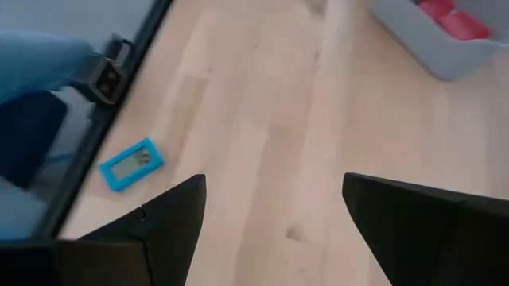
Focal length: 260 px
Relative to the claw's center line in the wrist camera, how far up or down is the grey bin at 449,56?
Answer: 4.4 cm up
What's the approach-axis offset to the grey bin at 449,56 from the fingertips?
Answer: 26.3 cm
What lateral correction lines the TCP up with the grey bin at 449,56?
Answer: 24.9 cm to the right
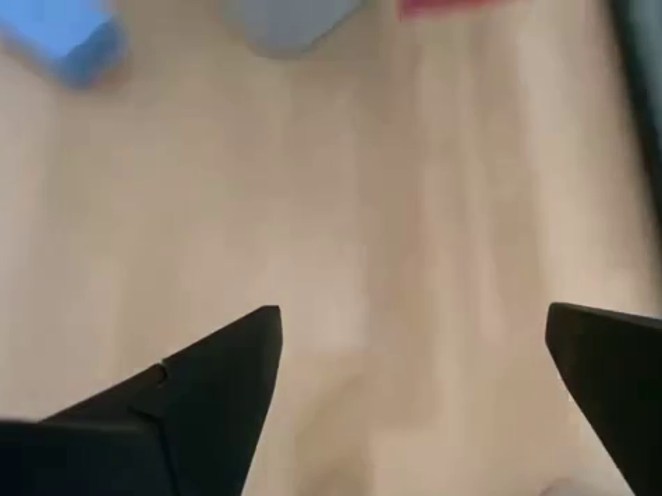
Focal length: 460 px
Relative to the claw's center line in the wrist camera, how far up or down is the pale blue block at 67,32?
Answer: 8.3 cm up
What's the approach-axis offset to the pale blue block at 67,32 from the fingertips?
Answer: 19.3 cm
What lateral correction lines the TCP up with the pale blue block at 67,32?
Answer: 19.1 cm to the left
